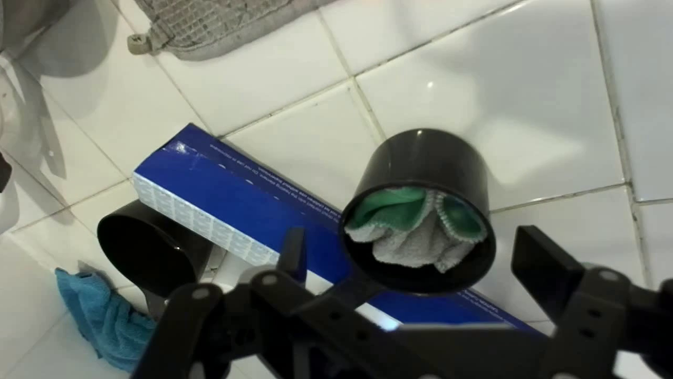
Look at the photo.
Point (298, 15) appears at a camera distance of 20.2cm.
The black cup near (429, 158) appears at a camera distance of 19.2cm.
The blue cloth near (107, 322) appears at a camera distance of 47.1cm.
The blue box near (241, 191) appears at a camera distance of 24.1cm.
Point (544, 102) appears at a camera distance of 19.2cm.
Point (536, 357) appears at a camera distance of 8.5cm.
